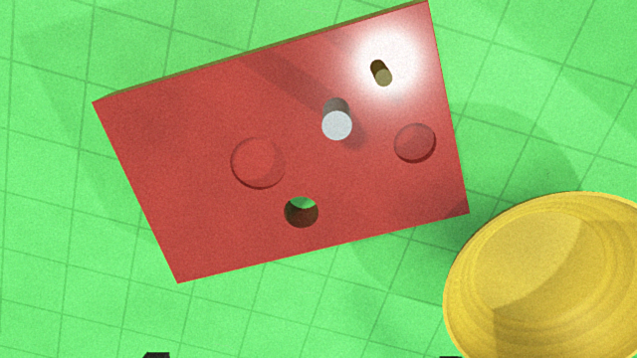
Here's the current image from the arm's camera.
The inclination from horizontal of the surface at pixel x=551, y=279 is 0°.
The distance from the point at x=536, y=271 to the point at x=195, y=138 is 215 millimetres.
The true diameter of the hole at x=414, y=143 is 22 millimetres.
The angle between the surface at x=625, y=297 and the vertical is 44°.
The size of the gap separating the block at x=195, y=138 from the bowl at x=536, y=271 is 9 millimetres.
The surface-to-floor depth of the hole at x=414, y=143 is 6 millimetres.
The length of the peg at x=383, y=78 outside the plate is 30 millimetres.
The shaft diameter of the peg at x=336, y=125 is 13 millimetres.
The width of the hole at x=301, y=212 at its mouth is 19 millimetres.
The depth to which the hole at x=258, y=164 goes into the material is 4 millimetres.
